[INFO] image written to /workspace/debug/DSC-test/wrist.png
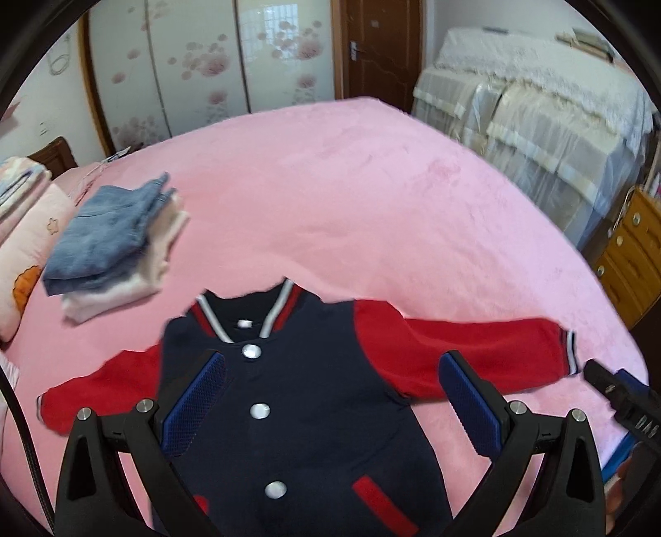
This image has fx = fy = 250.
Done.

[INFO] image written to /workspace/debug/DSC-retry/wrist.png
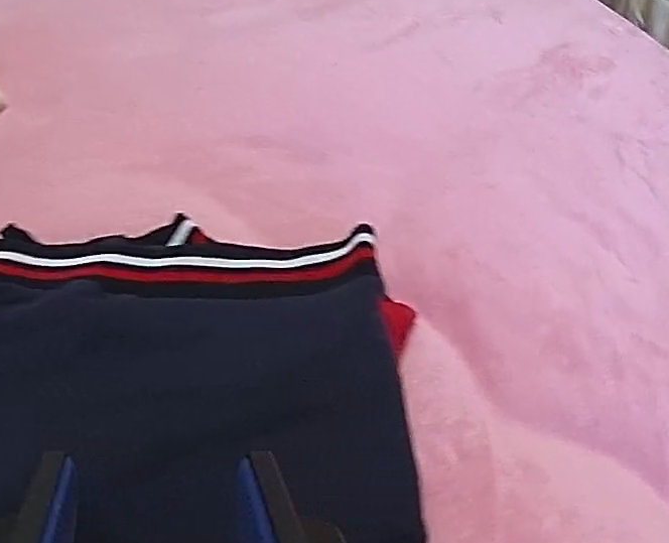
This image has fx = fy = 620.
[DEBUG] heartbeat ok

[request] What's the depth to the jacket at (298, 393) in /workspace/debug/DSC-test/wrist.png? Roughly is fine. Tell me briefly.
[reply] 24 cm or so.
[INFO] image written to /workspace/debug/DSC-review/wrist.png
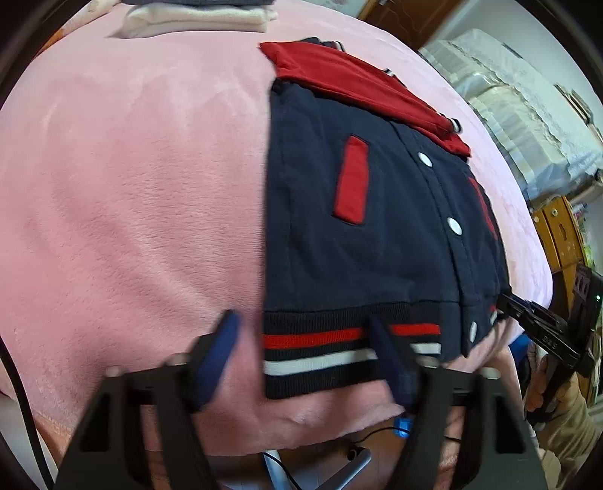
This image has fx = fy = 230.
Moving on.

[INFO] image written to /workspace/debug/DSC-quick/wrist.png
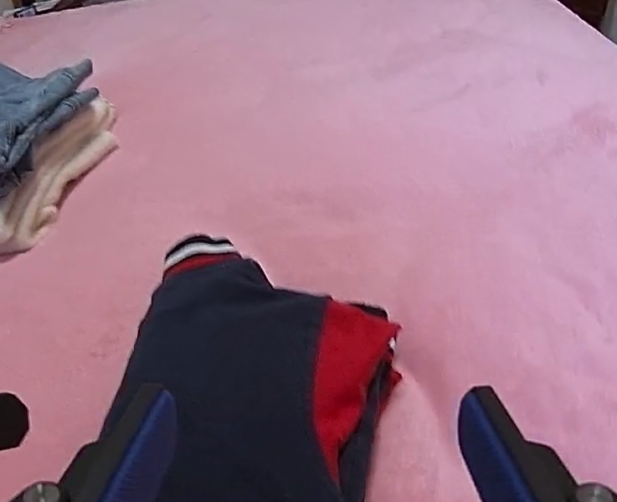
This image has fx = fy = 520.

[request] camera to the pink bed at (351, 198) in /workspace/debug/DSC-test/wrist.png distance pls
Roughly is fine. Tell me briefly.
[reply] Approximately 47 cm.
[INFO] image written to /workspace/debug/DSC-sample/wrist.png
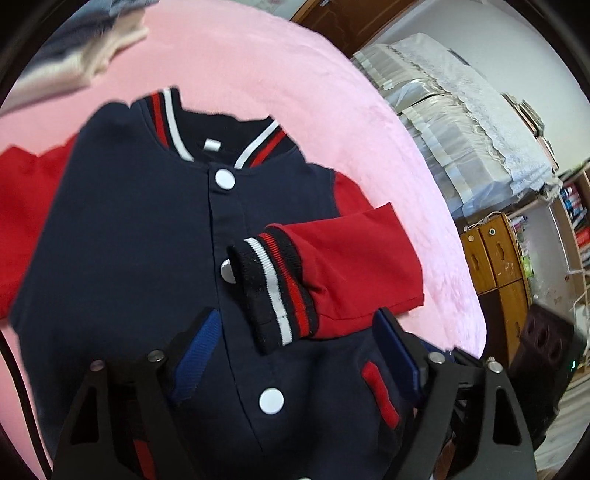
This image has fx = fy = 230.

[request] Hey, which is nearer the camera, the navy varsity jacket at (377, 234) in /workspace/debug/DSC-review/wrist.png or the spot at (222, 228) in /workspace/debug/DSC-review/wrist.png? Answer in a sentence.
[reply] The spot at (222, 228) in /workspace/debug/DSC-review/wrist.png is nearer.
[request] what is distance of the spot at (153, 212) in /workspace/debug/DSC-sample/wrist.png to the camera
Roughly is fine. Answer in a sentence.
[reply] The camera is 12 cm from the spot at (153, 212) in /workspace/debug/DSC-sample/wrist.png.
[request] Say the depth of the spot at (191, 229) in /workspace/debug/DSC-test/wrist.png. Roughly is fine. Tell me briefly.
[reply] Somewhere near 45 cm.
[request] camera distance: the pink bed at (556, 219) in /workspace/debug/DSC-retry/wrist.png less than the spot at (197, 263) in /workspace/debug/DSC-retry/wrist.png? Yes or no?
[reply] no
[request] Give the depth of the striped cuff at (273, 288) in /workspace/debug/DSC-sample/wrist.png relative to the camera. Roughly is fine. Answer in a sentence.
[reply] I'd say 13 cm.
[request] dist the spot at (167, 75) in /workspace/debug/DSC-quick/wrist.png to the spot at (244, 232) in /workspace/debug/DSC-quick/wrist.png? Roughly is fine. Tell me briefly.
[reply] approx 48 cm
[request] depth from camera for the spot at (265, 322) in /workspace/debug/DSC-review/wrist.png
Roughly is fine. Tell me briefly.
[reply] Somewhere near 10 cm.
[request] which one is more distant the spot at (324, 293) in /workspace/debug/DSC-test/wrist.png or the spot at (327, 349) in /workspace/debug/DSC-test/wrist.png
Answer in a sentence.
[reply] It would be the spot at (324, 293) in /workspace/debug/DSC-test/wrist.png.
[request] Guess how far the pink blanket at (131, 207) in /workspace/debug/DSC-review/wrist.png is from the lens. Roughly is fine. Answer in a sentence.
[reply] It's about 9 cm away.
